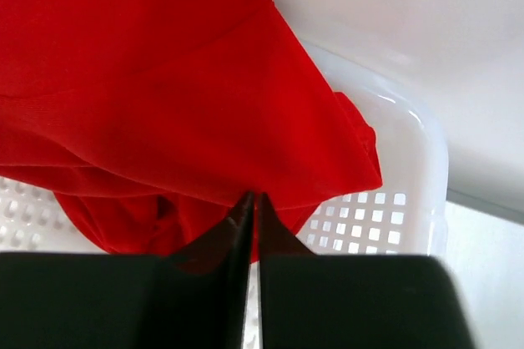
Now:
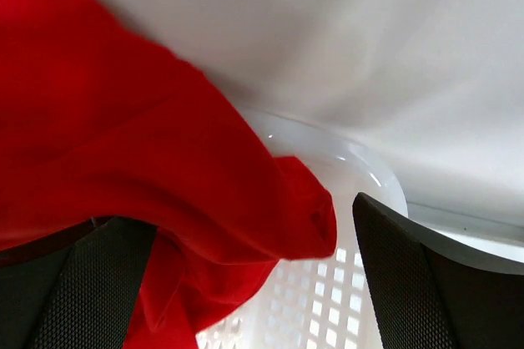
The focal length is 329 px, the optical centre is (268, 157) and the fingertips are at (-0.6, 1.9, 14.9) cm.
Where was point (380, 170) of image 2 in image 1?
[422, 114]
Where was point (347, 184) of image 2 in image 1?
[389, 128]
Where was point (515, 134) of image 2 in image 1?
out of view
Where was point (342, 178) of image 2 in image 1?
[387, 121]
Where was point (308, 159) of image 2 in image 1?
[355, 97]
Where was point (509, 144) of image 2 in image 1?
out of view
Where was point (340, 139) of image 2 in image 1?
[382, 78]
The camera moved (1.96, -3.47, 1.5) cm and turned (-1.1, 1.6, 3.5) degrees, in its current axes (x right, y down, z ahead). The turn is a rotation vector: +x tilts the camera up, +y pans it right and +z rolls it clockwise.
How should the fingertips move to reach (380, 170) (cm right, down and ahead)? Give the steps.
Match in image 1: (422, 114)
Lens distortion: small
Without the rotation = (422, 114) rotated by (1.1, -1.6, -3.5) degrees = (408, 99)
Parallax in y = 99 - 170 = -71 px
Pixels from centre = 99 - 157 = -58 px
Depth = (focal length × move down - pixels from centre × move ahead) / parallax = (329 × (-3.47) - (-58) × 1.5) / (-71) = (-1141.63 - (-87)) / (-71) = -1054.63 / (-71) = 14.9 cm
Right of the camera = (x - centre x) × depth / focal length = (380 - 268) × 14.9 / 329 = 5.1 cm
Down from the camera = (y - centre y) × depth / focal length = (170 - 157) × 14.9 / 329 = 0.6 cm
From the fingertips = (right, down, depth) - fingertips = (5.1, 0.6, 14.9) - (-0.6, 1.9, 14.9) = (5.7, -1.3, 0.0) cm
Would the fingertips close on that exact spot? no
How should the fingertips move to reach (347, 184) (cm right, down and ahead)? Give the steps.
Match in image 1: (389, 128)
Lens distortion: small
Without the rotation = (389, 128) rotated by (1.1, -1.6, -3.5) degrees = (377, 115)
Parallax in y = 115 - 184 = -69 px
Pixels from centre = 115 - 157 = -42 px
Depth = (focal length × move down - pixels from centre × move ahead) / parallax = (329 × (-3.47) - (-42) × 1.5) / (-69) = (-1141.63 - (-63)) / (-69) = -1078.63 / (-69) = 15.6 cm
Right of the camera = (x - centre x) × depth / focal length = (347 - 268) × 15.6 / 329 = 3.7 cm
Down from the camera = (y - centre y) × depth / focal length = (184 - 157) × 15.6 / 329 = 1.3 cm
From the fingertips = (right, down, depth) - fingertips = (3.7, 1.3, 15.6) - (-0.6, 1.9, 14.9) = (4.3, -0.6, 0.7) cm
Would the fingertips close on that exact spot? maybe
